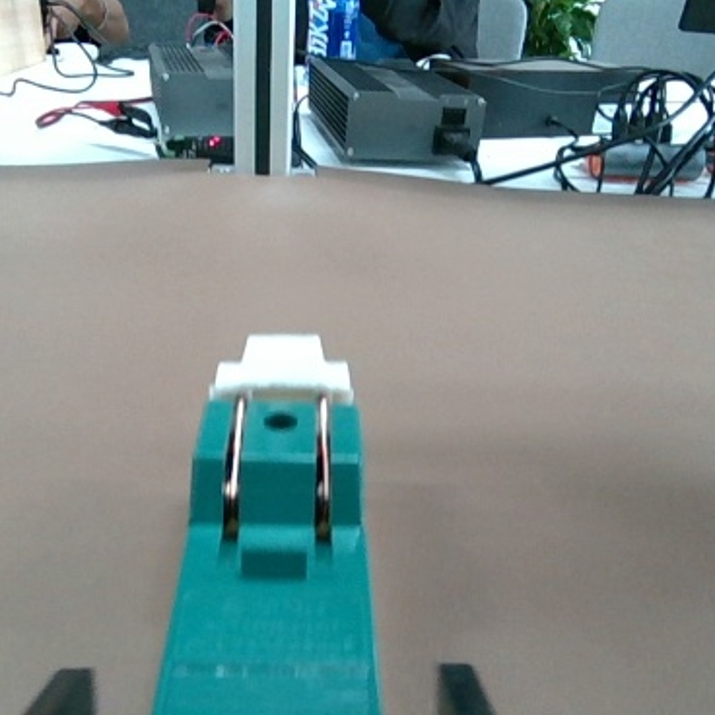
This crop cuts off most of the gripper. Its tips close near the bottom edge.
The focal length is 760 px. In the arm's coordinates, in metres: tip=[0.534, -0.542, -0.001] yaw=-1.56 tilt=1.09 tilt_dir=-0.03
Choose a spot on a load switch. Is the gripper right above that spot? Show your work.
Load switch: at (271, 579)
Where the gripper would land: (267, 695)
Offset right in the picture ≈ 0.000 m
Offset up in the picture ≈ 0.011 m
Picture right, in the arm's axes = (cos(yaw), sin(yaw)) = (cos(-1.56), sin(-1.56)) = (0.011, -1.000)
Picture up, in the arm's axes = (-sin(yaw), cos(yaw)) = (1.000, 0.011)
Move = offset right × picture right + offset up × picture up = 0.000 × (0.011, -1.000) + 0.011 × (1.000, 0.011) = (0.011, 0.000) m
New position = tip + move = (0.534, -0.542) + (0.011, 0.000) = (0.545, -0.542) m
Distance to move = √(0.011² + 0.000²) = 0.011 m
Lined up (within 0.02 m)? 0.011 < 0.02, so yes
